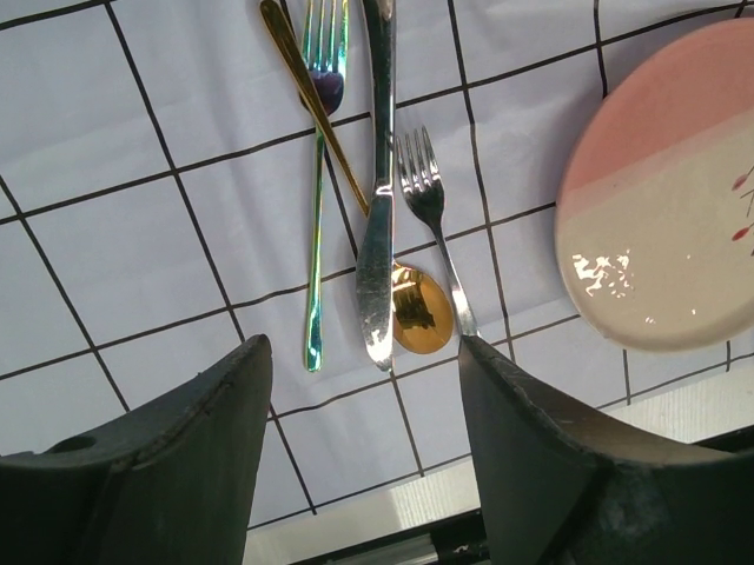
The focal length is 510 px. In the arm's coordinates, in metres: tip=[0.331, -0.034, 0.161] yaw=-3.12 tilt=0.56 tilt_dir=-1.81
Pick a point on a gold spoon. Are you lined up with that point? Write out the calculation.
Gold spoon: pixel (424, 323)
Spot straight below the gripper: (325, 228)
Offset right in the picture ≈ 0.060 m
Offset up in the picture ≈ -0.063 m
Picture right, in the arm's axes = (cos(yaw), sin(yaw)) = (cos(-3.12), sin(-3.12)) = (-1.000, -0.022)
Picture up, in the arm's axes = (-sin(yaw), cos(yaw)) = (0.022, -1.000)
Move = offset right · picture right + offset up · picture up = 0.060 · (-1.000, -0.022) + (-0.063) · (0.022, -1.000) = (-0.061, 0.062) m
Goal = tip + move = (0.331, -0.034) + (-0.061, 0.062) = (0.270, 0.028) m
Distance to move = √((-0.061)² + 0.062²) = 0.087 m
Lined up (within 0.02 m)? 0.087 ≥ 0.02, so no
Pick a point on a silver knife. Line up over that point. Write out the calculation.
Silver knife: pixel (376, 259)
Spot straight below the gripper: (325, 228)
Offset right in the picture ≈ 0.029 m
Offset up in the picture ≈ -0.020 m
Picture right, in the arm's axes = (cos(yaw), sin(yaw)) = (cos(-3.12), sin(-3.12)) = (-1.000, -0.022)
Picture up, in the arm's axes = (-sin(yaw), cos(yaw)) = (0.022, -1.000)
Move = offset right · picture right + offset up · picture up = 0.029 · (-1.000, -0.022) + (-0.020) · (0.022, -1.000) = (-0.029, 0.019) m
Goal = tip + move = (0.331, -0.034) + (-0.029, 0.019) = (0.302, -0.015) m
Distance to move = √((-0.029)² + 0.019²) = 0.035 m
Lined up before the move (within 0.02 m)? 0.035 ≥ 0.02, so no
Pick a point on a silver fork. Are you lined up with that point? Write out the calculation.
Silver fork: pixel (421, 179)
Spot straight below the gripper: (325, 228)
Offset right in the picture ≈ 0.056 m
Offset up in the picture ≈ 0.026 m
Picture right, in the arm's axes = (cos(yaw), sin(yaw)) = (cos(-3.12), sin(-3.12)) = (-1.000, -0.022)
Picture up, in the arm's axes = (-sin(yaw), cos(yaw)) = (0.022, -1.000)
Move = offset right · picture right + offset up · picture up = 0.056 · (-1.000, -0.022) + 0.026 · (0.022, -1.000) = (-0.055, -0.027) m
Goal = tip + move = (0.331, -0.034) + (-0.055, -0.027) = (0.276, -0.061) m
Distance to move = √((-0.055)² + (-0.027)²) = 0.061 m
Lined up (within 0.02 m)? 0.061 ≥ 0.02, so no
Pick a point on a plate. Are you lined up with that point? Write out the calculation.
Plate: pixel (706, 197)
Spot straight below the gripper: (325, 228)
Offset right in the picture ≈ 0.241 m
Offset up in the picture ≈ 0.010 m
Picture right, in the arm's axes = (cos(yaw), sin(yaw)) = (cos(-3.12), sin(-3.12)) = (-1.000, -0.022)
Picture up, in the arm's axes = (-sin(yaw), cos(yaw)) = (0.022, -1.000)
Move = offset right · picture right + offset up · picture up = 0.241 · (-1.000, -0.022) + 0.010 · (0.022, -1.000) = (-0.241, -0.015) m
Goal = tip + move = (0.331, -0.034) + (-0.241, -0.015) = (0.090, -0.049) m
Distance to move = √((-0.241)² + (-0.015)²) = 0.241 m
Lined up (within 0.02 m)? 0.241 ≥ 0.02, so no
